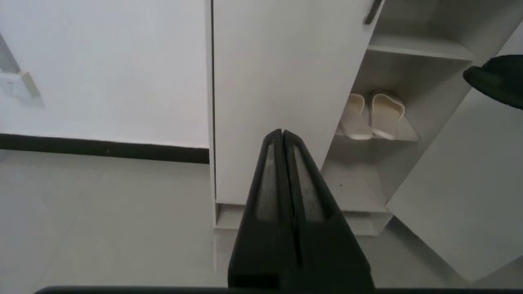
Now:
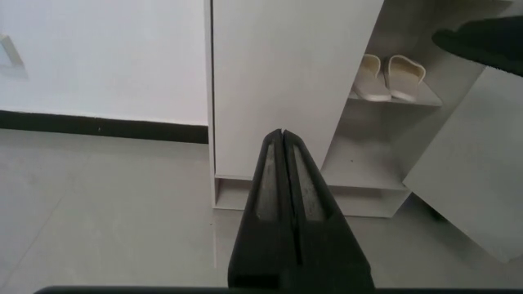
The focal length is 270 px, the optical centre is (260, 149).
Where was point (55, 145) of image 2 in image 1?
[67, 166]
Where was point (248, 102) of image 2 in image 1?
[245, 144]
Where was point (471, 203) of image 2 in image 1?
[443, 229]
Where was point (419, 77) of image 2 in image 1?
[400, 114]
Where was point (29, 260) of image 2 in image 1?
[48, 277]
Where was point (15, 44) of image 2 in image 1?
[34, 79]
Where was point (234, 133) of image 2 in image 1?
[232, 168]
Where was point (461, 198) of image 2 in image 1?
[434, 224]
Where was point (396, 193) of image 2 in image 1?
[380, 216]
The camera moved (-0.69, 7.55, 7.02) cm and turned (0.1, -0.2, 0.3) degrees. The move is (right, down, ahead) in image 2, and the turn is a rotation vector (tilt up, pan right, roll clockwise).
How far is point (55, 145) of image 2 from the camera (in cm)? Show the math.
Match in image 1: (67, 166)
Lens distortion: small
Corrected for the turn = (67, 166) rotated by (-0.1, 0.2, -0.3) degrees = (68, 167)
Shift in y = 167 - 145 = 22 px
Pixels from centre = 167 - 149 = 18 px
Depth = (focal length × move down - pixels from centre × move ahead) / shift = (270 × 7.55 - 18 × 7.02) / 22 = (2038.5 - 126.36) / 22 = 1912.14 / 22 = 86.9 cm
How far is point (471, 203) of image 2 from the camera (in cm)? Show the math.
Match in image 1: (443, 229)
Lens distortion: small
Corrected for the turn = (443, 229) rotated by (-0.1, 0.2, -0.3) degrees = (445, 229)
Shift in x = 445 - 471 = -26 px
Pixels from centre = 445 - 260 = 185 px
Depth = (focal length × move right - pixels from centre × move ahead) / shift = (270 × (-0.69) - 185 × 7.02) / (-26) = (-186.3 - 1298.7) / (-26) = -1485 / (-26) = 57.1 cm
